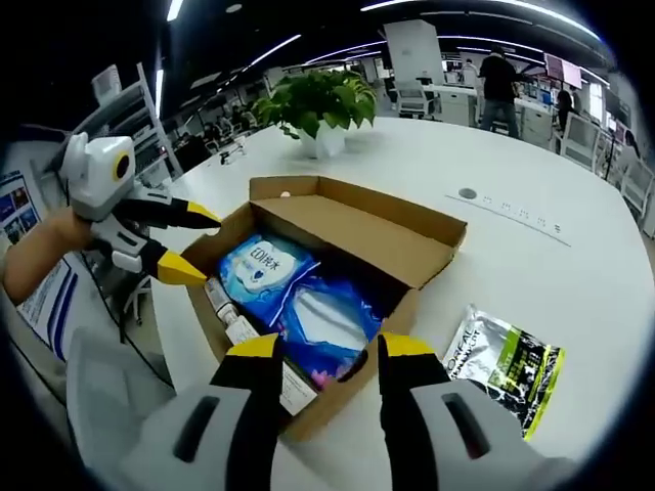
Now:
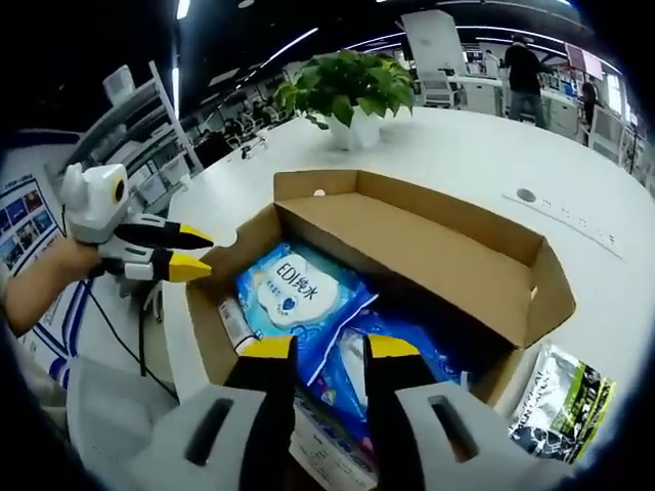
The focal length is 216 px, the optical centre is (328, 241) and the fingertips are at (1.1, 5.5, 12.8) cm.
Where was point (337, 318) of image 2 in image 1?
[291, 279]
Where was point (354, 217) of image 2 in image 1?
[313, 212]
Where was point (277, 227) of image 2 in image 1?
[251, 221]
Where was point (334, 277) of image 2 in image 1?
[292, 254]
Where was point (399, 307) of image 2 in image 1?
[336, 272]
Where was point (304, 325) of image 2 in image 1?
[269, 289]
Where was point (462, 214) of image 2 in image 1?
[399, 209]
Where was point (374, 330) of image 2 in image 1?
[320, 290]
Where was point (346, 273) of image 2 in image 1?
[300, 251]
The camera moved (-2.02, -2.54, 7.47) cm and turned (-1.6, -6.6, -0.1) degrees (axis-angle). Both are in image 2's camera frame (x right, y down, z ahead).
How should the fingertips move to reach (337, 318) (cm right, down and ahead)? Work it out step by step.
In image 1: (291, 279)
Lens distortion: small
Corrected for the turn = (291, 279) rotated by (1.6, 6.6, 0.1) degrees = (316, 272)
Shift in y = 272 - 318 = -46 px
Pixels from centre = 272 - 241 = 31 px
Depth = (focal length × move down - pixels from centre × move ahead) / shift = (216 × (-2.54) - 31 × 7.47) / (-46) = (-548.64 - 231.57) / (-46) = -780.21 / (-46) = 17.0 cm
Right of the camera ≈ 0.8 cm
Down from the camera ≈ 6.3 cm
Offset = (right, down, depth) - fingertips = (0.8, 6.3, 17.0) - (1.1, 5.5, 12.8) = (-0.3, 0.8, 4.2) cm
If I closed now, would that point be between the fingertips? no
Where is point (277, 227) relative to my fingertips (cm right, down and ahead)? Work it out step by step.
In image 1: (251, 221)
Lens distortion: too large to triangulate
Depth ≈ 28.5 cm
Right of the camera = (x - centre x) × depth / focal length = (277 - 328) × 28.5 / 216 = -6.7 cm
Down from the camera = (y - centre y) × depth / focal length = (227 - 241) × 28.5 / 216 = -1.8 cm
Offset = (right, down, depth) - fingertips = (-6.7, -1.8, 28.5) - (1.1, 5.5, 12.8) = (-7.8, -7.3, 15.7) cm
If I closed now, would that point be between the fingertips? no
